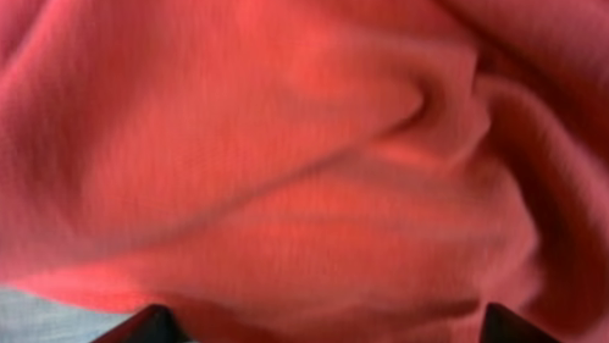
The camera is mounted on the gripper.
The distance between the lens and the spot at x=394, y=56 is 0.088 meters.
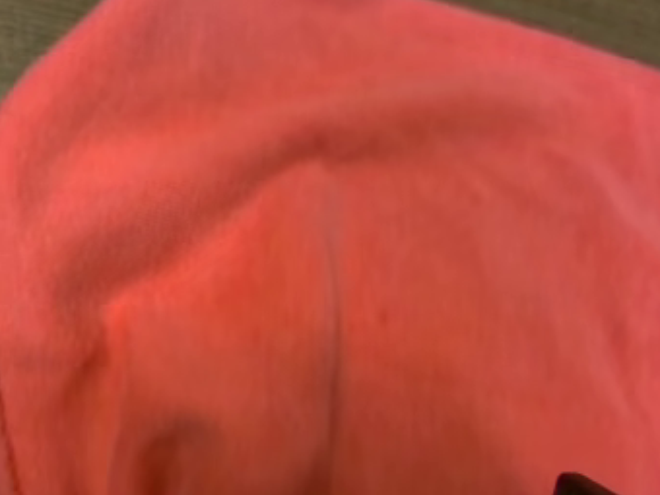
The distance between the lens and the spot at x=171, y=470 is 0.109 meters.
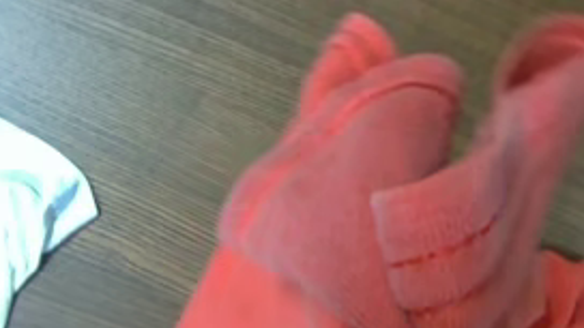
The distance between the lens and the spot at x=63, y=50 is 0.393 meters.
